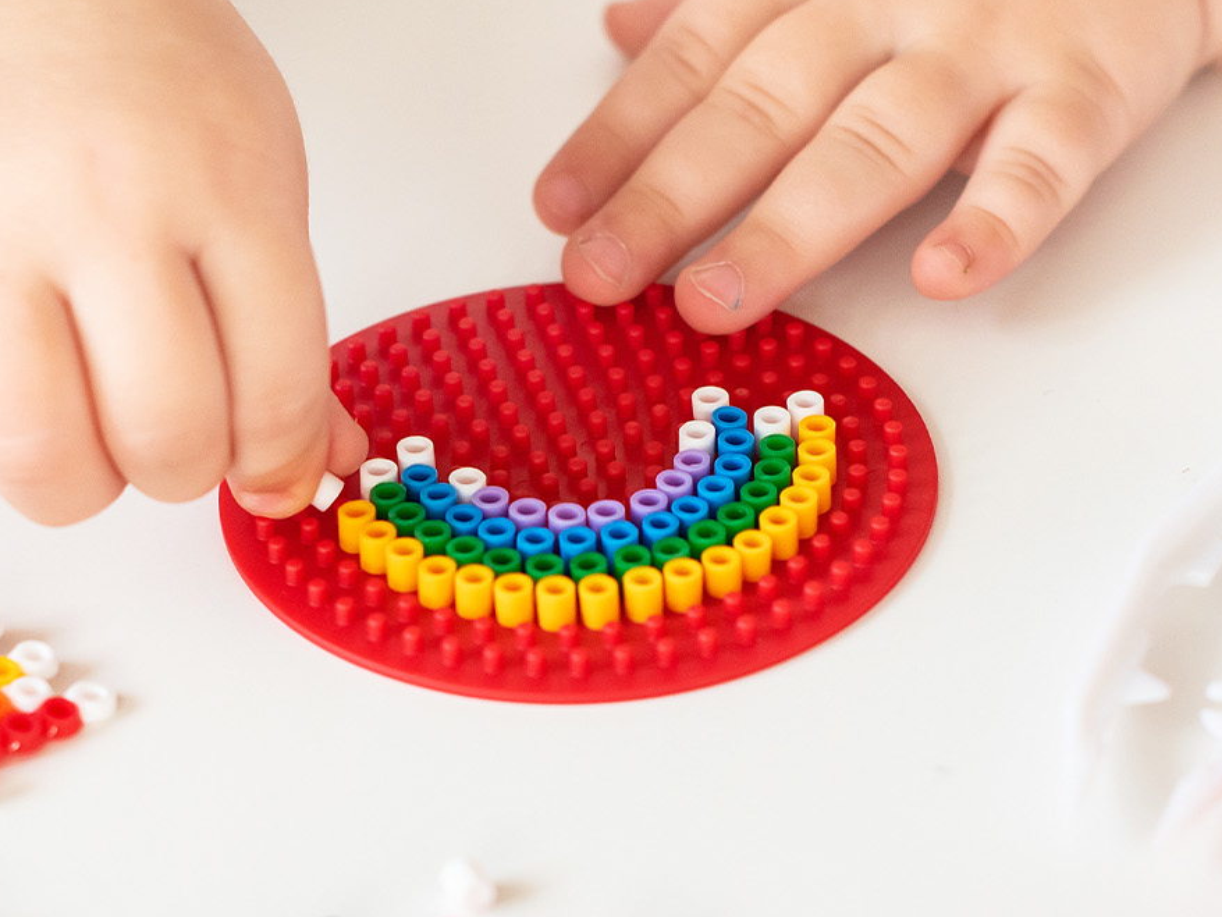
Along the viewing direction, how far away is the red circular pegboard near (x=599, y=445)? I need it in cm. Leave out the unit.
40.3
